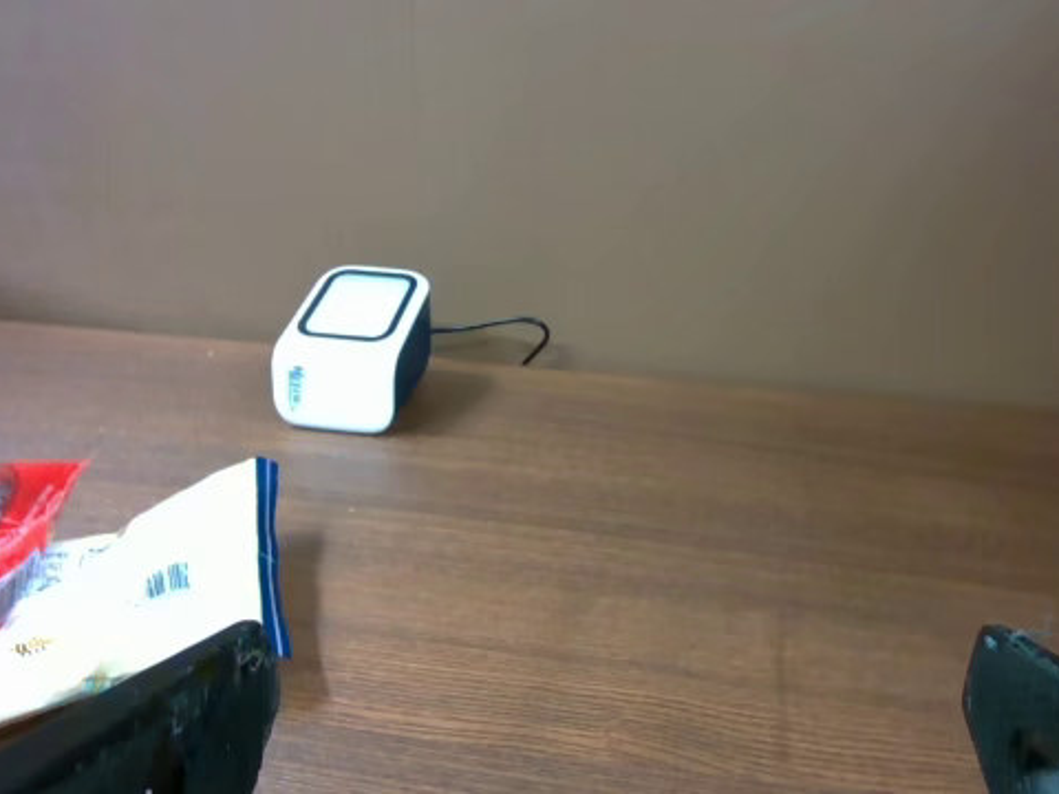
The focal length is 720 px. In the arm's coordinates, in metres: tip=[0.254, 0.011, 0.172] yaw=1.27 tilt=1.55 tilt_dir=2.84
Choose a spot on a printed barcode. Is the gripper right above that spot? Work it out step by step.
Printed barcode: at (170, 581)
Where the gripper would land: below the picture
Offset right in the picture ≈ -0.184 m
Offset up in the picture ≈ 0.166 m
Picture right, in the arm's axes = (cos(yaw), sin(yaw)) = (cos(1.27), sin(1.27)) = (0.296, 0.955)
Picture up, in the arm's axes = (-sin(yaw), cos(yaw)) = (-0.955, 0.296)
Move = offset right · picture right + offset up · picture up = -0.184 · (0.296, 0.955) + 0.166 · (-0.955, 0.296) = (-0.213, -0.127) m
Goal = tip + move = (0.254, 0.011) + (-0.213, -0.127) = (0.041, -0.116) m
Length of the move = √((-0.213)² + (-0.127)²) = 0.248 m
Lined up (within 0.02 m)? 0.248 ≥ 0.02, so no
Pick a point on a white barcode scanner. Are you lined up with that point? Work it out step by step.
White barcode scanner: at (351, 353)
Where the gripper would land: below the picture
Offset right in the picture ≈ -0.182 m
Offset up in the picture ≈ 0.384 m
Picture right, in the arm's axes = (cos(yaw), sin(yaw)) = (cos(1.27), sin(1.27)) = (0.296, 0.955)
Picture up, in the arm's axes = (-sin(yaw), cos(yaw)) = (-0.955, 0.296)
Move = offset right · picture right + offset up · picture up = -0.182 · (0.296, 0.955) + 0.384 · (-0.955, 0.296) = (-0.421, -0.060) m
Goal = tip + move = (0.254, 0.011) + (-0.421, -0.060) = (-0.167, -0.049) m
Length of the move = √((-0.421)² + (-0.060)²) = 0.425 m
Lined up (within 0.02 m)? 0.425 ≥ 0.02, so no
